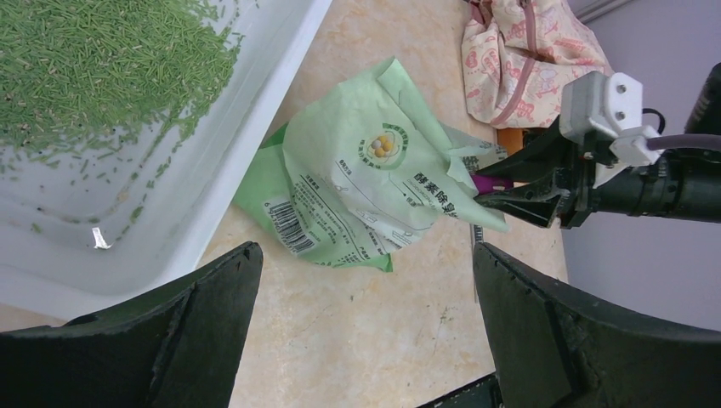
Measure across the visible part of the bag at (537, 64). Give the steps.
Real span ≈ 28.3 cm
Edge pixels: (462, 64), (607, 64)
Apparent span = 607 - 462 = 145 px
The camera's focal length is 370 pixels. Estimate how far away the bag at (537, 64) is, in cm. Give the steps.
Distance = focal length * real span / apparent span = 370 * 28.3 / 145 = 72.2 cm
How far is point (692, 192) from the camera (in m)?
0.27
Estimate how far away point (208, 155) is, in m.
0.39
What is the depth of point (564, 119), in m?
0.25
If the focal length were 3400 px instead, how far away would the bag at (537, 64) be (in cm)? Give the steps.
Distance = focal length * real span / apparent span = 3400 * 28.3 / 145 = 663.6 cm
